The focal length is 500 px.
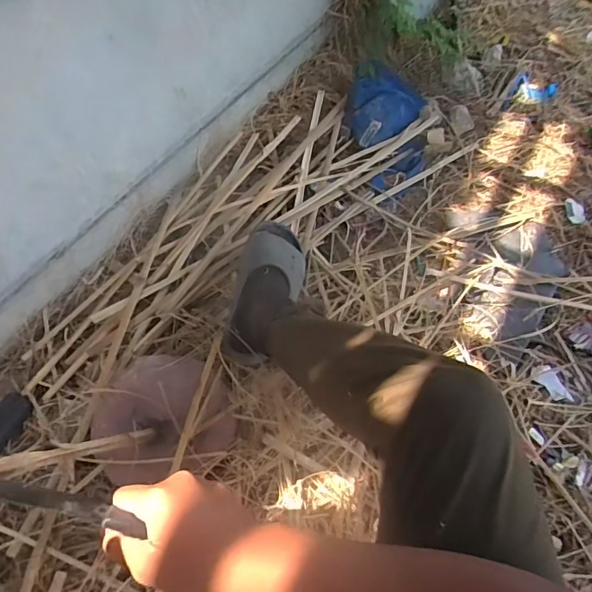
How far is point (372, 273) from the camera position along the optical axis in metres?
1.002

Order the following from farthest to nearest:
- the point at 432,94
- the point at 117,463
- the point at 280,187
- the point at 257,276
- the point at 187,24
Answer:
the point at 432,94 > the point at 280,187 > the point at 187,24 > the point at 257,276 > the point at 117,463

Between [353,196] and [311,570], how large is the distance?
2.795ft

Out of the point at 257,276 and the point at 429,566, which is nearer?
the point at 429,566

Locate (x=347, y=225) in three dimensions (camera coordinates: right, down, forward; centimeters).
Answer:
(10.9, -14.9, 105.6)

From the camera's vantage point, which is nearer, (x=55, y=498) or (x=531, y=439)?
(x=55, y=498)

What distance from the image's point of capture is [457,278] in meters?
0.876

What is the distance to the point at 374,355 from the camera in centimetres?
60.2

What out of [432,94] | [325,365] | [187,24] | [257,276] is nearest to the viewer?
[325,365]

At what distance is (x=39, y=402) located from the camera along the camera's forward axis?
2.754 ft

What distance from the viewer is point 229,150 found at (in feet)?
3.803

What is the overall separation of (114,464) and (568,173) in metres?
1.086

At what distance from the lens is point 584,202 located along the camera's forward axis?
1.054 m

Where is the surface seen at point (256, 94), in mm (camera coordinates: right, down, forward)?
(-96, -496, 1233)

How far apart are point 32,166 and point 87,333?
306 millimetres

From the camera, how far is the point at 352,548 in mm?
368

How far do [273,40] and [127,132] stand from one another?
1.581ft

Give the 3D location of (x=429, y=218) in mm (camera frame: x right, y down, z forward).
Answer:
(287, -167, 1078)

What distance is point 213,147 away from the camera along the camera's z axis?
1152 mm

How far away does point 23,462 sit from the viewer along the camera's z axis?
435 millimetres

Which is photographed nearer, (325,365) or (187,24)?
(325,365)

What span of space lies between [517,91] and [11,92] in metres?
1.174

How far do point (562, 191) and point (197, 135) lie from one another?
0.805 meters
